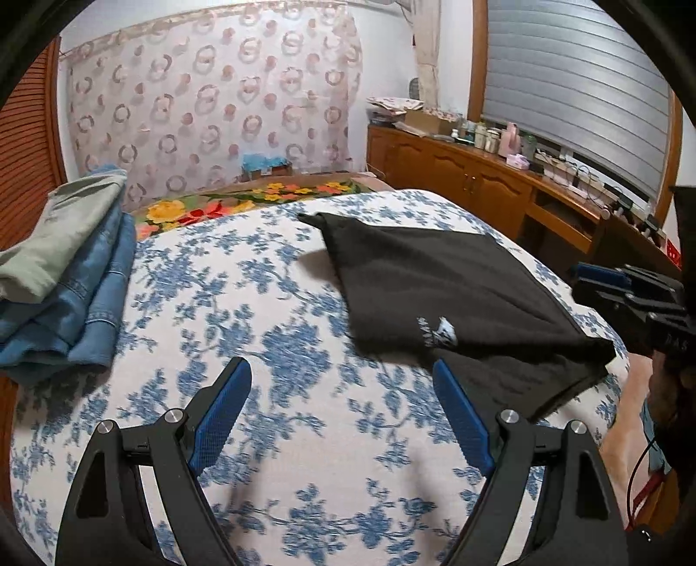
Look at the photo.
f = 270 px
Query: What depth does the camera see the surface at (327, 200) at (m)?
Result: approximately 0.395 m
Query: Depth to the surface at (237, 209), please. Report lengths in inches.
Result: approximately 38.2 in
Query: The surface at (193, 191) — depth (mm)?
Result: approximately 1625 mm
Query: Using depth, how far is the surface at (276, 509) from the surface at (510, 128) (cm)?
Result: approximately 181.9 cm
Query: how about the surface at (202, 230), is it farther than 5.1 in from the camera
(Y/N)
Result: Y
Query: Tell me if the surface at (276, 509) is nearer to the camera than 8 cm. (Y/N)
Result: N
